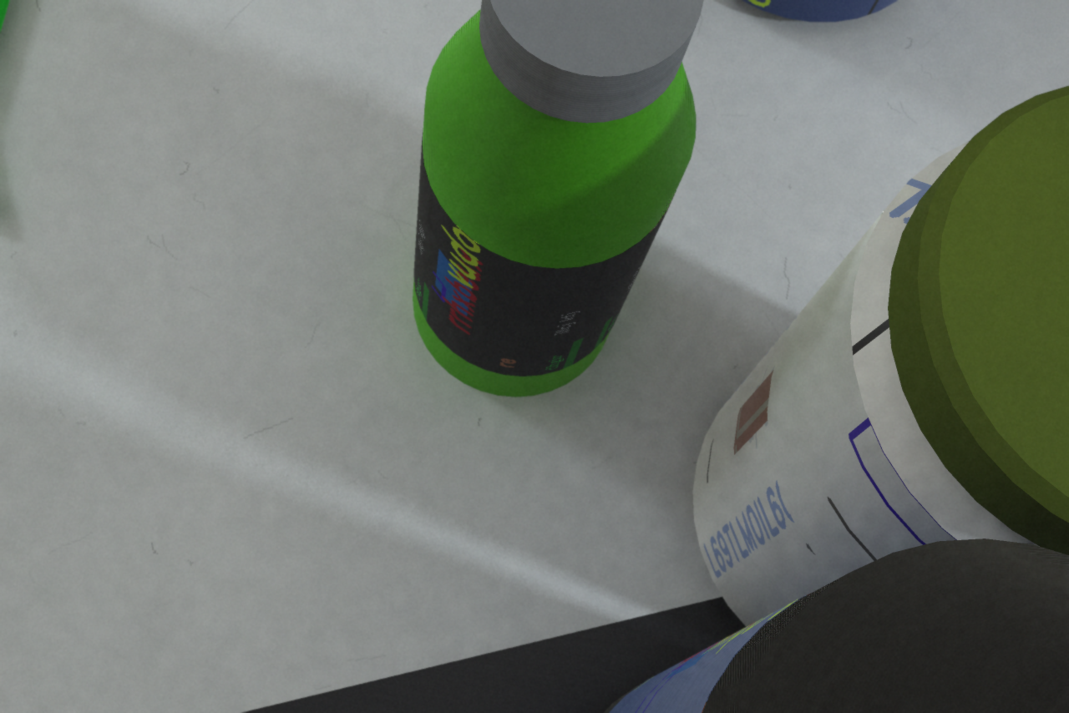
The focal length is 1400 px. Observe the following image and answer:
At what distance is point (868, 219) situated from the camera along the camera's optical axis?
1.060ft

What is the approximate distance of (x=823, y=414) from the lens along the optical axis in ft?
0.678

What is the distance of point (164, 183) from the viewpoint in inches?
12.11

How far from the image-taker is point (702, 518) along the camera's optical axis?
0.928 feet

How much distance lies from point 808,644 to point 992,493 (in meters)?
0.043

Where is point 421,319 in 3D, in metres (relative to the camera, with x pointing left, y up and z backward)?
(0.024, 0.008, -0.293)

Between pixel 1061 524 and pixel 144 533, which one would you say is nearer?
pixel 1061 524

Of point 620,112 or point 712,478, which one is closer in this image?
point 620,112

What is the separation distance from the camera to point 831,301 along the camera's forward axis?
0.208 metres

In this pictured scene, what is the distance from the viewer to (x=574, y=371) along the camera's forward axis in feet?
0.969

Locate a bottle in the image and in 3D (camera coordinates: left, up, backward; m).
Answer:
(546, 181), at (-0.002, 0.026, -0.210)

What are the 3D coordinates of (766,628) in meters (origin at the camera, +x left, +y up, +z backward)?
(-0.027, -0.032, -0.166)

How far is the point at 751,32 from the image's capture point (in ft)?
1.101

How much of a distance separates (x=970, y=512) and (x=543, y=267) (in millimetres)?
81

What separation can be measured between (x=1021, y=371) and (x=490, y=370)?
13.2 cm

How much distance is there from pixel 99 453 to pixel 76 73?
88 millimetres

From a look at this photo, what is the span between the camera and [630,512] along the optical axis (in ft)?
0.969
